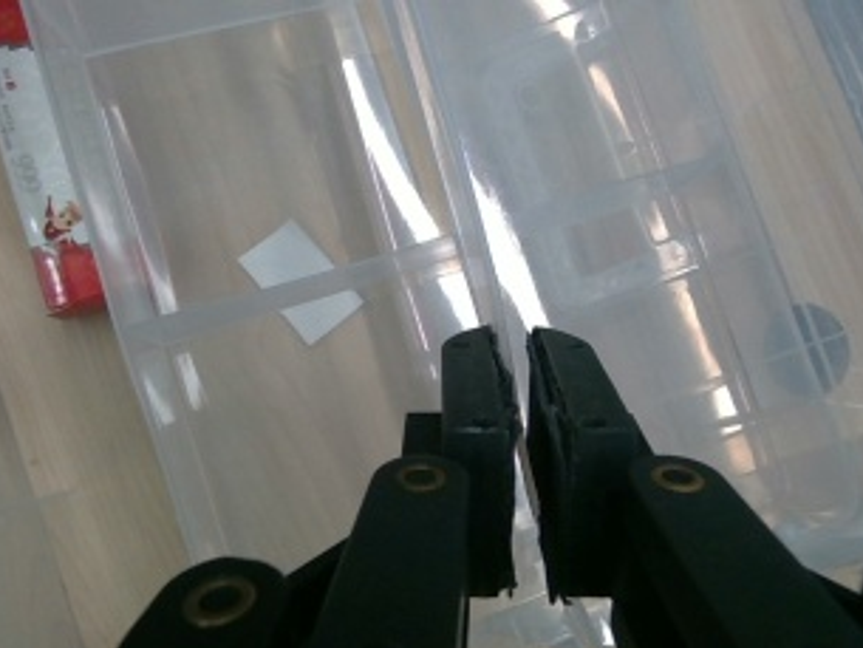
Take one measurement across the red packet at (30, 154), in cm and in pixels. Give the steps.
Physical size ≈ 2.4 cm
Endpoints: (5, 162), (62, 145)
Size in the image = √((62 - 5)² + (162 - 145)²) = 59 px
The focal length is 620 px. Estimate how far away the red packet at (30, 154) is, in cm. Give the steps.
Depth = focal length · physical size / size in the image = 620 · 2.4 / 59 = 25.2 cm
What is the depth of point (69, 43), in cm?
28.1
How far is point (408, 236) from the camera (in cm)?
30.1
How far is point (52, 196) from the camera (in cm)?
26.6
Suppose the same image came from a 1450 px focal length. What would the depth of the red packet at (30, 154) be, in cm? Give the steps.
Depth = focal length · physical size / size in the image = 1450 · 2.4 / 59 = 59.0 cm
